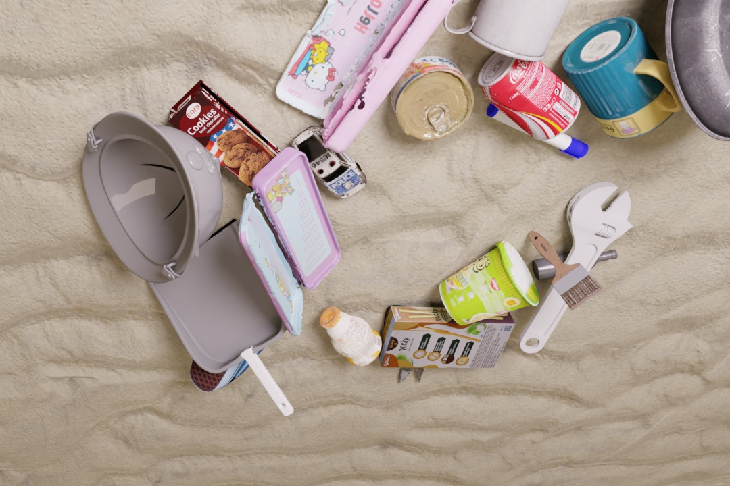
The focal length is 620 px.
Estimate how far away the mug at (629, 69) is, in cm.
65.7
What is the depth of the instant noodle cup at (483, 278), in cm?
86.8
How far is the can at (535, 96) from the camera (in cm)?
68.3
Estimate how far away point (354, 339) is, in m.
0.899
